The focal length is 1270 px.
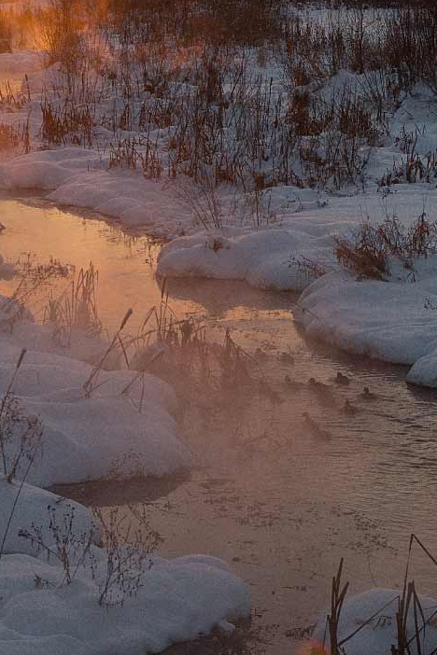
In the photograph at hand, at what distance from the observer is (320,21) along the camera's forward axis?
20.5 metres

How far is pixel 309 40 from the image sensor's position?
1834 cm

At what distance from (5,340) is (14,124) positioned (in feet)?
26.5

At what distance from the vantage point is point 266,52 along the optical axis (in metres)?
18.4

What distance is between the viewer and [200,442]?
20.3 ft

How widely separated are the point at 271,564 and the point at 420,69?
38.7ft

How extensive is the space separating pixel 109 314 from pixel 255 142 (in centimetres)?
524

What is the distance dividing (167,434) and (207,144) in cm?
733

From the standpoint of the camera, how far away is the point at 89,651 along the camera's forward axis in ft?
14.0

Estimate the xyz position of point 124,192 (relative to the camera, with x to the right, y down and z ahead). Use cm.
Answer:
(-89, -127, 1192)

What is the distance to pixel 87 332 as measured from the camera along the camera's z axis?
747 cm

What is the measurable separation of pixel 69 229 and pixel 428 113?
5704 mm

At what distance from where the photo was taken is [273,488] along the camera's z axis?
5656 millimetres

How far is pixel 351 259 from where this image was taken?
8932 mm

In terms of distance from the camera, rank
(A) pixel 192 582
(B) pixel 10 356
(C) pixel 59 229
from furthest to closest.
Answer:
(C) pixel 59 229, (B) pixel 10 356, (A) pixel 192 582

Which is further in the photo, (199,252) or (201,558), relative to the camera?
(199,252)

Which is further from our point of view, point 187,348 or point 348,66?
point 348,66

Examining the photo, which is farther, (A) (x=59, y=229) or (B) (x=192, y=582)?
(A) (x=59, y=229)

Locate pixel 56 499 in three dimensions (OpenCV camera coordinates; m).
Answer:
(-0.68, 0.72, 5.27)

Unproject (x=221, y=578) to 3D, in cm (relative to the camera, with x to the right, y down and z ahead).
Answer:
(1, 91, 462)

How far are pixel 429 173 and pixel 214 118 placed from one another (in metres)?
2.73

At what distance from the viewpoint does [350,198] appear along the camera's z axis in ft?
37.9

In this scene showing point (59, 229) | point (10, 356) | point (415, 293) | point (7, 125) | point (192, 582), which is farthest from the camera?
point (7, 125)
